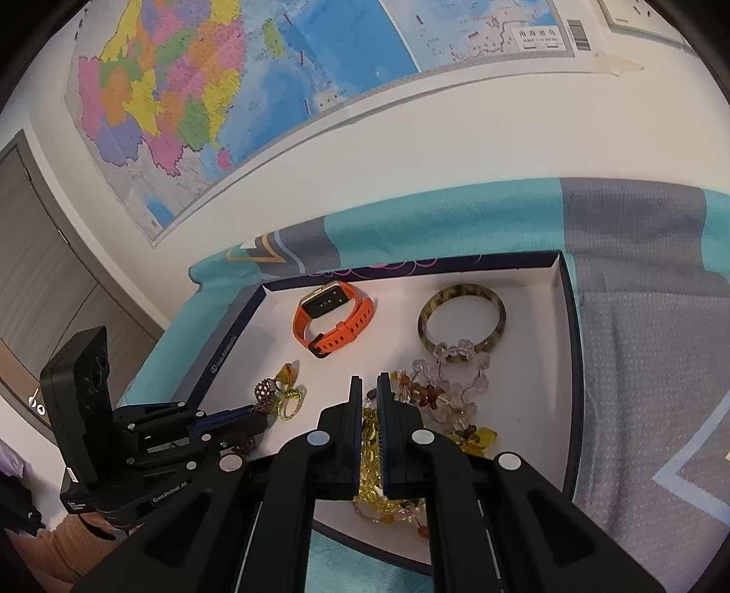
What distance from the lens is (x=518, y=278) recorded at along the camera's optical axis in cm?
17.4

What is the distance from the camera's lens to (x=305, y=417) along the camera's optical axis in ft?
0.63

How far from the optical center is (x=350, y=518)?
0.424ft

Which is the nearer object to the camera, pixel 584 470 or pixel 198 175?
pixel 584 470

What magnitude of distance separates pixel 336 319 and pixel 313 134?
0.19 metres

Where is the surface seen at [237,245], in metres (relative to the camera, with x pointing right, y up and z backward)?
(-0.221, 0.119, -0.430)

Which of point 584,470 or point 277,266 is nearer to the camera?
point 584,470

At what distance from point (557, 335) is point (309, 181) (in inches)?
11.47

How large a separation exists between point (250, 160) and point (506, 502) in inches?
15.20

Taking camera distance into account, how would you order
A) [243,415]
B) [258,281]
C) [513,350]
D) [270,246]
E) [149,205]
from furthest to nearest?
[149,205]
[258,281]
[270,246]
[243,415]
[513,350]

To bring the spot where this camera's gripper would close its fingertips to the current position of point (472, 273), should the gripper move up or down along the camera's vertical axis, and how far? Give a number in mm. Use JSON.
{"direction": "up", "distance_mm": 67}

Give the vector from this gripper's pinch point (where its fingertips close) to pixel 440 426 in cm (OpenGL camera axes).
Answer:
(3.8, -2.2, -0.6)

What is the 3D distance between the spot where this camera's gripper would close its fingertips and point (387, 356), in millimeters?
70

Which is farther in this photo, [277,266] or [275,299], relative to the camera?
[277,266]

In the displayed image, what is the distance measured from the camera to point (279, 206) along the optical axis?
1.116 feet

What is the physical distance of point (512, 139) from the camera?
0.18 metres

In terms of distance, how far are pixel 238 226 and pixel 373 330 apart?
322 mm

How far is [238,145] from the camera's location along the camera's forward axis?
0.28m

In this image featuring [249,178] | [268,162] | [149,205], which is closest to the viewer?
[268,162]

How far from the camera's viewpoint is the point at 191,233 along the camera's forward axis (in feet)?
1.56

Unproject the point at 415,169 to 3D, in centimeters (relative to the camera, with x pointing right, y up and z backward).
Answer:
(4.6, 13.9, -23.8)

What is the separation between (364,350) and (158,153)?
483 mm

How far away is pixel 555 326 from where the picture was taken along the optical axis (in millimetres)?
148

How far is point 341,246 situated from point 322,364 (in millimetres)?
159

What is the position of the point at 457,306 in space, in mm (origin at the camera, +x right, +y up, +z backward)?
(65, 6, -195)

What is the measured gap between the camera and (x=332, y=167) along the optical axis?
269mm

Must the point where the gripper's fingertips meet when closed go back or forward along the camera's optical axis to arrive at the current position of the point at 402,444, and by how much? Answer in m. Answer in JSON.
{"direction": "back", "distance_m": 0.056}
